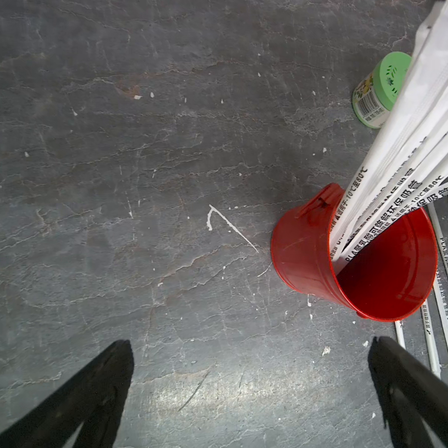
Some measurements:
Question: How much lateral travel brings the tool tip in line with the green-lidded jar, in inches?
Answer: right 5.6 inches

Question: Determine, in the wrist camera frame, whether the TCP must shift up or down to point straight at the green-lidded jar.
Answer: up

Question: With 6.7 inches more along my pointing direction, would I still be short of the green-lidded jar? (Y/N)
Answer: Y

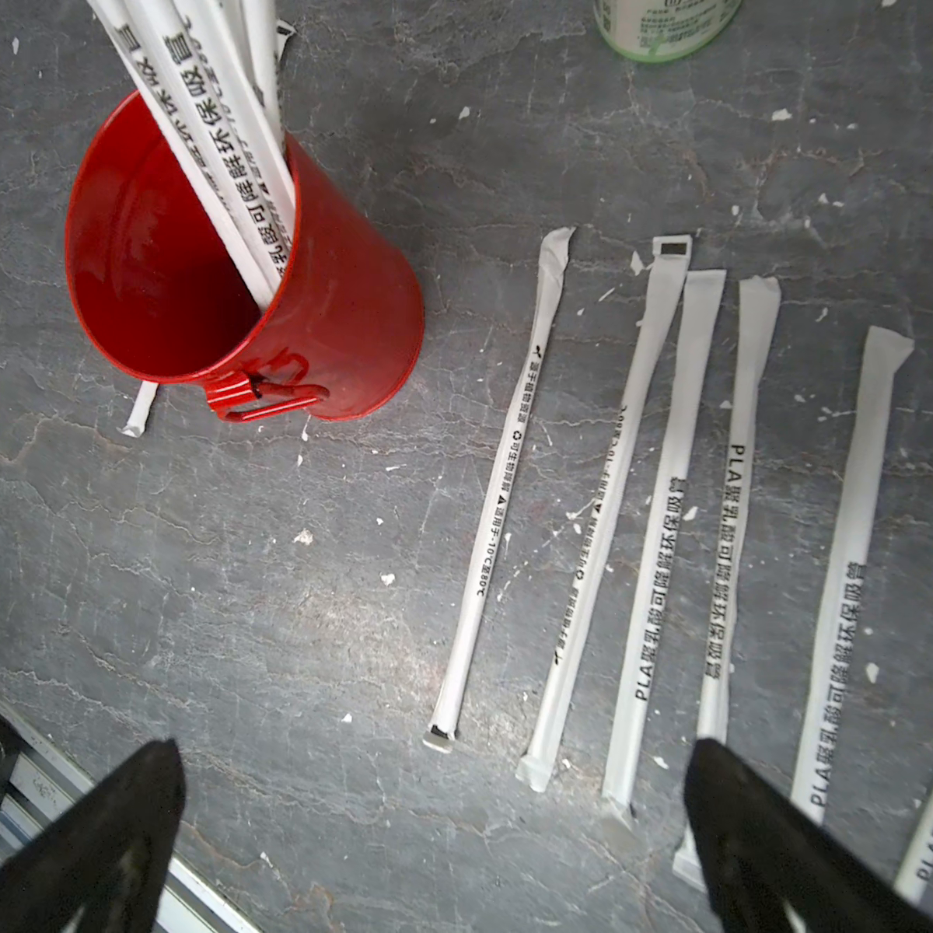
Question: How much lateral travel brings the tool tip in line with the green-lidded jar, in inches?
Answer: right 3.3 inches

Question: Determine, in the wrist camera frame, whether the TCP must shift up or down to point straight at the red can.
Answer: up

Question: With 10 inches more along my pointing direction, would I still be short of the red can? (Y/N)
Answer: N

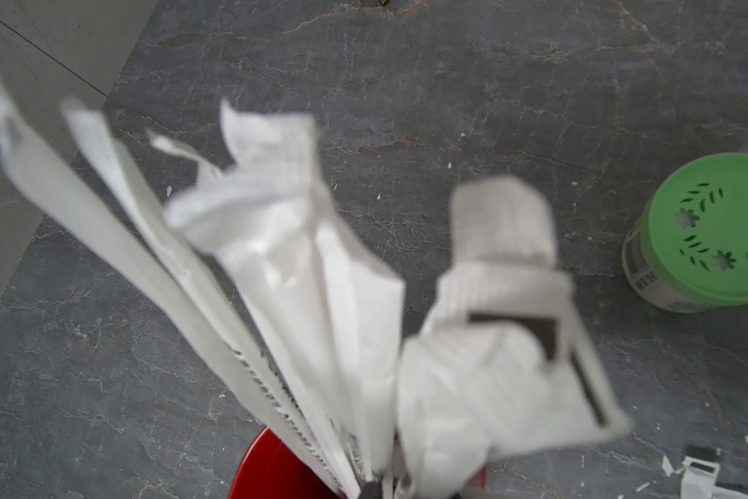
Question: How much lateral travel brings the tool tip in line with the green-lidded jar, in inches?
Answer: right 5.7 inches

Question: Determine, in the wrist camera frame, whether the TCP must shift up or down to point straight at the green-lidded jar.
Answer: up

Question: With 2.1 inches more along my pointing direction, would I still be short of the green-lidded jar? (Y/N)
Answer: Y

